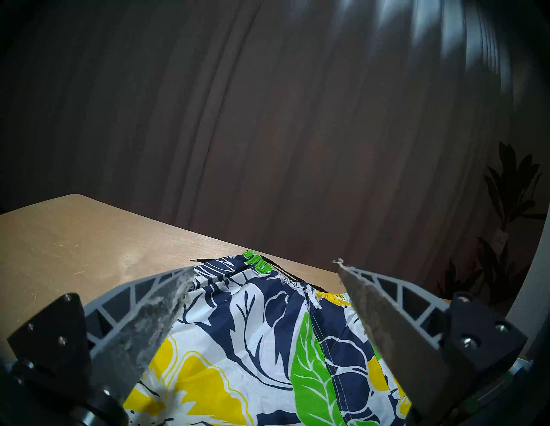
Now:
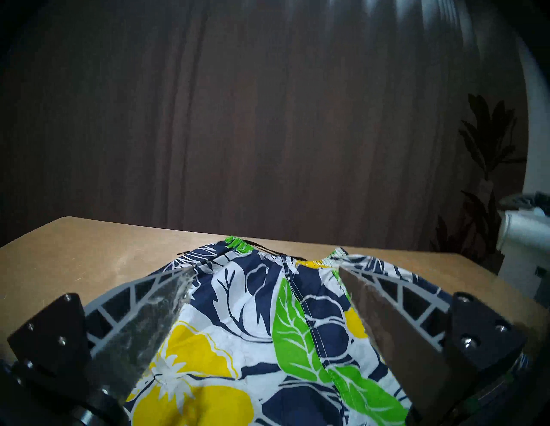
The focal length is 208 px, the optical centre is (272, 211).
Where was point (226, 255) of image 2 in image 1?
[244, 273]
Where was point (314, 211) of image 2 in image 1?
[326, 231]
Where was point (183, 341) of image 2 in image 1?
[194, 376]
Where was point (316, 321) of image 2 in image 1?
[338, 368]
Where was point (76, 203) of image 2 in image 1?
[88, 178]
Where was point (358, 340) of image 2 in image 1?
[378, 392]
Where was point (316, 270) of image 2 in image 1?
[341, 308]
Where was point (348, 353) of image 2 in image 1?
[368, 407]
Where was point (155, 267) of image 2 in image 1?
[162, 270]
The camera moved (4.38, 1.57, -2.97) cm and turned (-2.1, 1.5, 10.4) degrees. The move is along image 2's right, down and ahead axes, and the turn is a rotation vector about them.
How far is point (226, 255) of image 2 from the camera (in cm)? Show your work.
Same point in image 1: (244, 273)
Lens distortion: small
Corrected for the turn = (244, 273) rotated by (2.1, -1.5, -10.4) degrees = (250, 269)
Shift in x = 250 - 226 = 24 px
Pixels from centre = 250 - 272 = -22 px
Depth = (focal length · move right - pixels from centre · move ahead) / shift = (208 · 4.38 - (-22) · (-2.97)) / 24 = (911.04 - 65.34) / 24 = 845.7 / 24 = 35.2 cm
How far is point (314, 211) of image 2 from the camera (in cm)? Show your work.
Same point in image 1: (326, 231)
Lens distortion: small
Corrected for the turn = (326, 231) rotated by (2.1, -1.5, -10.4) degrees = (322, 214)
Shift in x = 322 - 314 = 8 px, too small to triangulate
Estimated depth ≈ 119.7 cm
